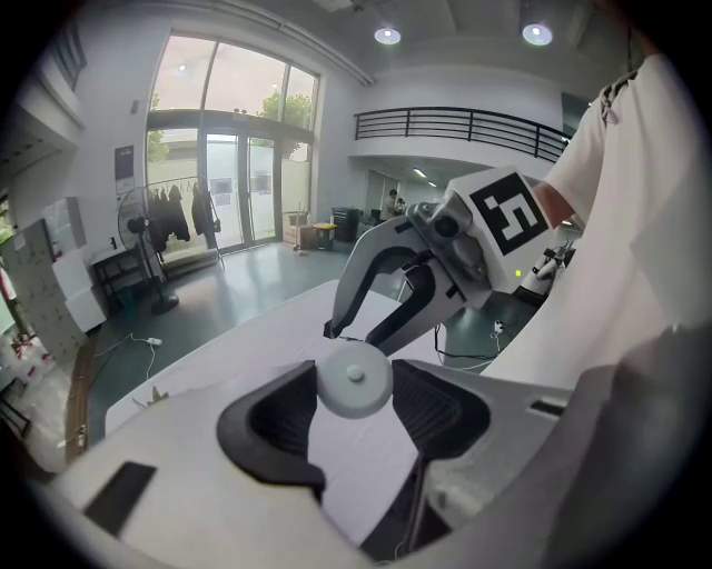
Question: Estimate depth: the round tape measure at (x=353, y=381). (Unit: inches)
Answer: 3.4 inches

Question: What is the depth value of the spot at pixel (x=495, y=172)? (Unit: inches)
Answer: 3.7 inches

Question: How far is the spot at pixel (x=374, y=369) from me, looking through this camera? (Unit: inches)
Answer: 3.7 inches

Question: How much more distant than the spot at pixel (x=478, y=179) is the spot at pixel (x=251, y=178)? (Unit: inches)
Answer: 107.9 inches

Question: does the spot at pixel (x=204, y=283) sit closer to the lens than the spot at pixel (x=422, y=157) does
Answer: Yes

Question: Can you tell how far the spot at pixel (x=488, y=315) is from the camera? (Unit: inches)
Answer: 78.2 inches

Question: dist the round tape measure at (x=353, y=381) to the spot at pixel (x=204, y=283)? (Unit: inches)
Answer: 116.6 inches

Question: distance the spot at pixel (x=478, y=179) and the spot at pixel (x=495, y=172)
(Unit: inches)
Answer: 0.7 inches

